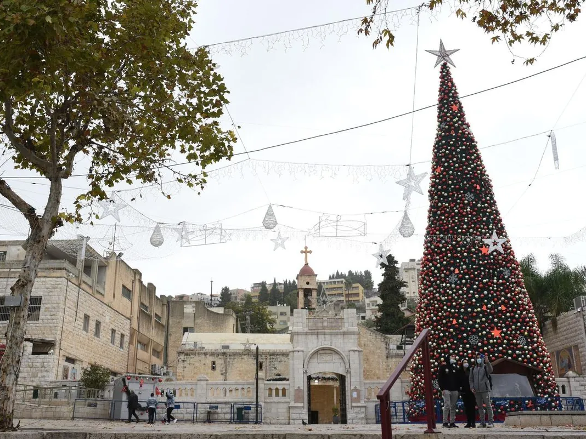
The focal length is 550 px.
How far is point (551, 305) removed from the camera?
27646 mm

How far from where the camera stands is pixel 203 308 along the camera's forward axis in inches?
1825

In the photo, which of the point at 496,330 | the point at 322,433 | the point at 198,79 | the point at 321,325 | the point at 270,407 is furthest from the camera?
the point at 321,325

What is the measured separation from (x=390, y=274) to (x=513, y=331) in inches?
1056

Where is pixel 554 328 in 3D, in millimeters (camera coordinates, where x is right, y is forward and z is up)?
(13165, 27933, -5489)

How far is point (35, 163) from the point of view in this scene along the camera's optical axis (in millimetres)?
10035

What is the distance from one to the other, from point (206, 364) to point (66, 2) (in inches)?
1108

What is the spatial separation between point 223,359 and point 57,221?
2522cm

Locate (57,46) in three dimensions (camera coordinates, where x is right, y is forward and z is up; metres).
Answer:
(-3.90, 9.07, 2.86)

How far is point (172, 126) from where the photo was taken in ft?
38.0

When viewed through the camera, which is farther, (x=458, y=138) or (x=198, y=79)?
(x=458, y=138)

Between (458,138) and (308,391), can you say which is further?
(308,391)

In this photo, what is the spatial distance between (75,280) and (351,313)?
48.2ft

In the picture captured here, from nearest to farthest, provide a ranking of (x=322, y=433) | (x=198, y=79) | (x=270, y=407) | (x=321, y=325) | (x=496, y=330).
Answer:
(x=322, y=433)
(x=198, y=79)
(x=496, y=330)
(x=270, y=407)
(x=321, y=325)

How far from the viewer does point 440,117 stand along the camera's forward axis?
2072cm

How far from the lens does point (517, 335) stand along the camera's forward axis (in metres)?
18.4

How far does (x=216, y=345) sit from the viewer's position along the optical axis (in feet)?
121

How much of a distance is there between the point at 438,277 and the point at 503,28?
11414 mm

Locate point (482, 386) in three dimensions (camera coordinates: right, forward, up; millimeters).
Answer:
(4110, 12028, -3618)

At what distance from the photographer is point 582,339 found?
25166 millimetres

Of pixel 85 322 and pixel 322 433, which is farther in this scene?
pixel 85 322

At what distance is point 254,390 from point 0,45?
21.0 metres

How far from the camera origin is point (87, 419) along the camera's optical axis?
19.1 meters
